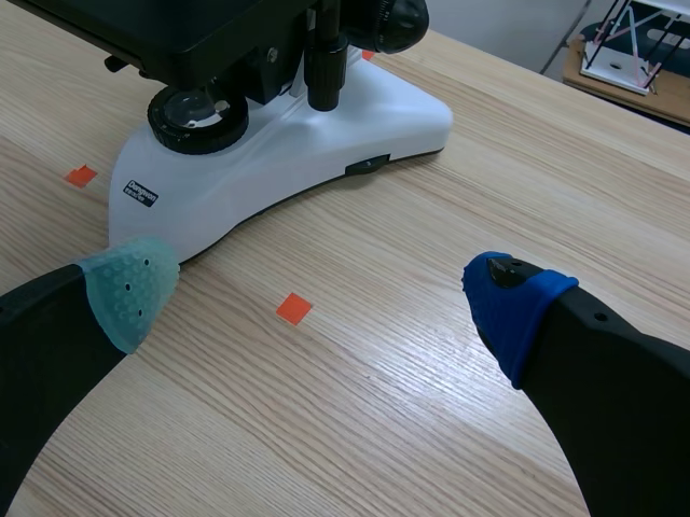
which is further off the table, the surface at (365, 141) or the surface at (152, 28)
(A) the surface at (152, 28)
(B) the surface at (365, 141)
A
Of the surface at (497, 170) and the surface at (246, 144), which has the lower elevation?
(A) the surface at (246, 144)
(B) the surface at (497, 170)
B
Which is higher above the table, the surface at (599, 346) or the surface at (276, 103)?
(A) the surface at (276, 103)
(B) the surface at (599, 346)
B
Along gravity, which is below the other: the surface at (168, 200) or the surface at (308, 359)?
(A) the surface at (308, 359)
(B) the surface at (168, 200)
A
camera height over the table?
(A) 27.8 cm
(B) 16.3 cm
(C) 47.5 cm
A
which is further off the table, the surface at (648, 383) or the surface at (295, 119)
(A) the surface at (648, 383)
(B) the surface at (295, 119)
A
